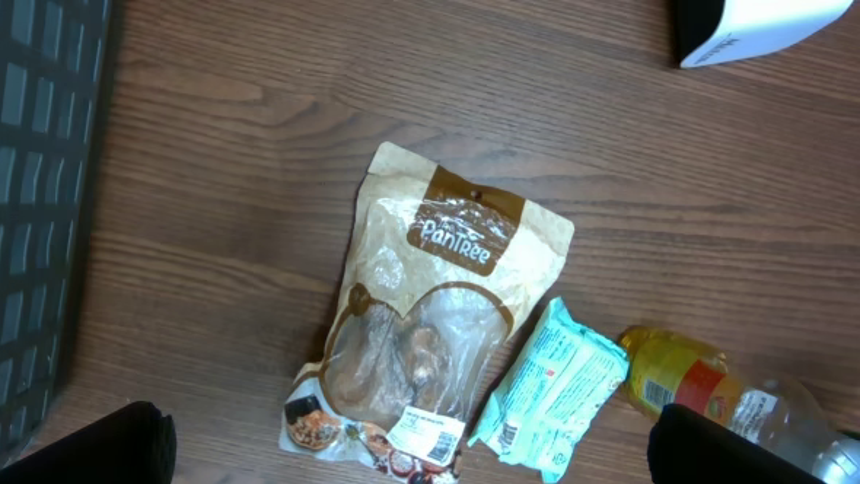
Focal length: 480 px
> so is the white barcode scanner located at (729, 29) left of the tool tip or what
No
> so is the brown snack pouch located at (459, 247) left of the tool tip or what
No
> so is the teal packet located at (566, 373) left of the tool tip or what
No
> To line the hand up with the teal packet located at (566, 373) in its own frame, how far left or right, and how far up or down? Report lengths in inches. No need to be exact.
right 5; down 6
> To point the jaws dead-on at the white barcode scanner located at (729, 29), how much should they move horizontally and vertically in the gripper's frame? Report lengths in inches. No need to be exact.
right 8; up 3
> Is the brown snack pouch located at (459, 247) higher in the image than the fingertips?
Yes
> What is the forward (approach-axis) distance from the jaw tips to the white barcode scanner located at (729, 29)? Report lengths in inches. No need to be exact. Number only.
10
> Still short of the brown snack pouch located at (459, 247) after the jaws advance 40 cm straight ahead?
No
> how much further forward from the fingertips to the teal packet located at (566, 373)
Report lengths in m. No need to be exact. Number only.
0.20
